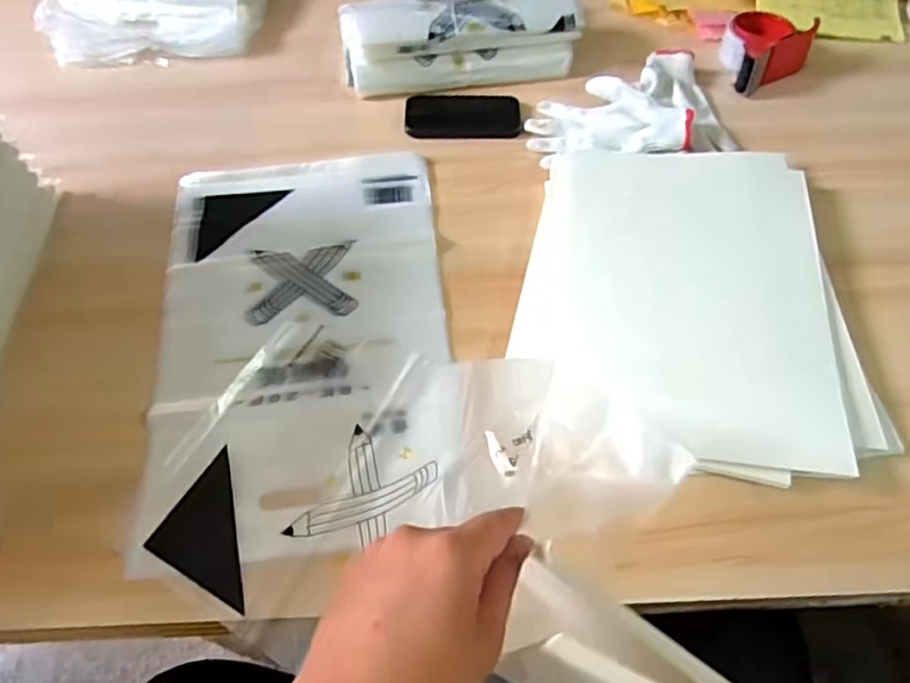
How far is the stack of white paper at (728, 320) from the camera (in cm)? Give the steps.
Edges: (505, 355), (858, 355)
Real size parallel to the image plane ≈ 36.9 cm
Size in the image = 858 - 505 = 353 px
Focal length ≈ 650 px
Distance from the camera = focal length * real size / size in the image = 650 * 36.9 / 353 = 67.9 cm
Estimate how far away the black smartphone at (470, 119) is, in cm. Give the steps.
Edges: (404, 116), (521, 116)
Real size parallel to the image plane ≈ 15.2 cm
Size in the image = 521 - 404 = 117 px
Distance from the camera = focal length * real size / size in the image = 650 * 15.2 / 117 = 84.4 cm
